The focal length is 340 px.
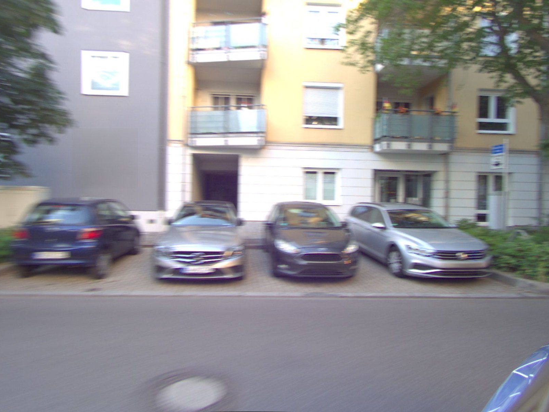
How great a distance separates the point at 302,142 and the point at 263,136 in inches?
59.0

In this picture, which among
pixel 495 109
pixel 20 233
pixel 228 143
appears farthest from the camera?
pixel 495 109

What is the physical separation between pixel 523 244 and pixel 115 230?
328 inches

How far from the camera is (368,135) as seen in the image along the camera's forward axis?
509 inches

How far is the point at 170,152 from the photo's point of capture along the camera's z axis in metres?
12.0

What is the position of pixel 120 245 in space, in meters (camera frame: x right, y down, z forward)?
(-3.33, 0.83, 7.15)

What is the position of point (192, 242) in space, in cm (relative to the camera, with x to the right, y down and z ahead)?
(-151, 65, 616)

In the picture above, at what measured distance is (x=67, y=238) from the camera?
596 cm

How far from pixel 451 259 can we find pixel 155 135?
9.82 meters

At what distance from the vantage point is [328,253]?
6.61 meters

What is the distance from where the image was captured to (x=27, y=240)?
5.87 metres

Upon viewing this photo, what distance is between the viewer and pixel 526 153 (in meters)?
13.7

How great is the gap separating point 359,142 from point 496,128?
547cm

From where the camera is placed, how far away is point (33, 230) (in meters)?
5.90

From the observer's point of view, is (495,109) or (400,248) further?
(495,109)

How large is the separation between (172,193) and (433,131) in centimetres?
942

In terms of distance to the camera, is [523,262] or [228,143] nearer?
[523,262]

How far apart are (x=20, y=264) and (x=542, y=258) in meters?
9.73

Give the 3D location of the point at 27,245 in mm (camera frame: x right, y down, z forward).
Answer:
(-4448, 695, 5844)

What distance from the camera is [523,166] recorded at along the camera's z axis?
44.8ft

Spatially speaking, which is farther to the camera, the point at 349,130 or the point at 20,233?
the point at 349,130

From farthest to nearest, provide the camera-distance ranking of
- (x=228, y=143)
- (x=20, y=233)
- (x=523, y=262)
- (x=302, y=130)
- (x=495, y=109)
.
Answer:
(x=495, y=109)
(x=302, y=130)
(x=228, y=143)
(x=523, y=262)
(x=20, y=233)

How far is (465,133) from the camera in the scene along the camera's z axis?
527 inches
